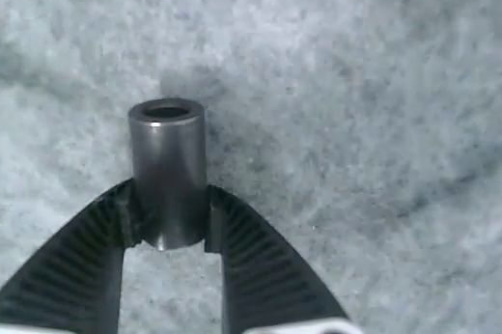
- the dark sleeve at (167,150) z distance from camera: 101 millimetres.
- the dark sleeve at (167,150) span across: 18 millimetres.
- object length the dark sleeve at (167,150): 38 millimetres.
